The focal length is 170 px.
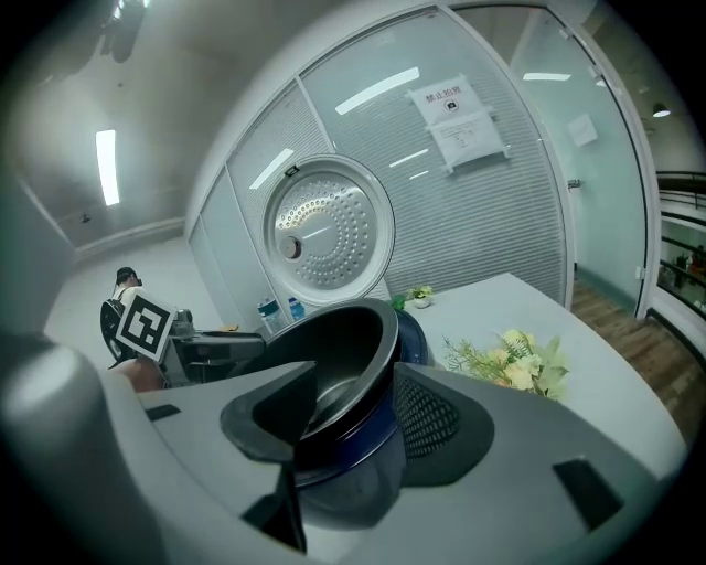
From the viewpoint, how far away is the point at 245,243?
1.525 meters

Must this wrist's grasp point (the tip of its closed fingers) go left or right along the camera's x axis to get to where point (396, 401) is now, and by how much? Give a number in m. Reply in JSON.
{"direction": "right", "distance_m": 0.037}

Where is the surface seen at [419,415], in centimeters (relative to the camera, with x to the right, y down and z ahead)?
(3.7, 7.2, 7.2)

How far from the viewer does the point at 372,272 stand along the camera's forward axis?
26.7 cm

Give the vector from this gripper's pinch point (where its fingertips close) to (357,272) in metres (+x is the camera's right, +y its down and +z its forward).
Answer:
(0.019, -0.070, 0.178)

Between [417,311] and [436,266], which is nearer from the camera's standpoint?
[417,311]

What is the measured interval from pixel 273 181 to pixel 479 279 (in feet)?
5.114

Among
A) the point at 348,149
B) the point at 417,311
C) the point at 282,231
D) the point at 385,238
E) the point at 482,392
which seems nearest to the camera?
the point at 482,392

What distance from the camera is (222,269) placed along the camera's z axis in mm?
1976

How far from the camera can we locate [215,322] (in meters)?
2.579

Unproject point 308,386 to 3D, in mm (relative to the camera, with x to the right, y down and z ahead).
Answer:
(-27, 66, 93)

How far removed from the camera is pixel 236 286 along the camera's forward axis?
191.8cm

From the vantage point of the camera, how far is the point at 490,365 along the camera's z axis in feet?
0.612

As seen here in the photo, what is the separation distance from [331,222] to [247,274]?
1811mm

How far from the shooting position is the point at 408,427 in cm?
7.9

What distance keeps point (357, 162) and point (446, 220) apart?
73.7 cm

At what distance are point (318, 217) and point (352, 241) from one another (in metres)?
0.076

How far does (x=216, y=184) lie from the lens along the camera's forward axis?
1.453m

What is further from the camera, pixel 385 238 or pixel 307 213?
pixel 307 213

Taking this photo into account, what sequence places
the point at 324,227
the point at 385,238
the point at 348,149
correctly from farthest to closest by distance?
the point at 348,149 > the point at 324,227 > the point at 385,238

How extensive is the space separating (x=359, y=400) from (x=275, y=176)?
1459mm

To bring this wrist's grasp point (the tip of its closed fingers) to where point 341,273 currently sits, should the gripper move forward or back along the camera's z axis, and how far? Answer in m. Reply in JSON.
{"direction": "forward", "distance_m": 0.188}

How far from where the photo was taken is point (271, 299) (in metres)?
0.550

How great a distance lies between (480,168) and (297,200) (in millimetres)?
884

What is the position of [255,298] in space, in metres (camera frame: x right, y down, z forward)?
(-1.118, 0.197, 1.792)

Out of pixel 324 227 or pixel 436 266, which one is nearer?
pixel 324 227

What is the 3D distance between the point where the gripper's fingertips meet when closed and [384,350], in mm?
40
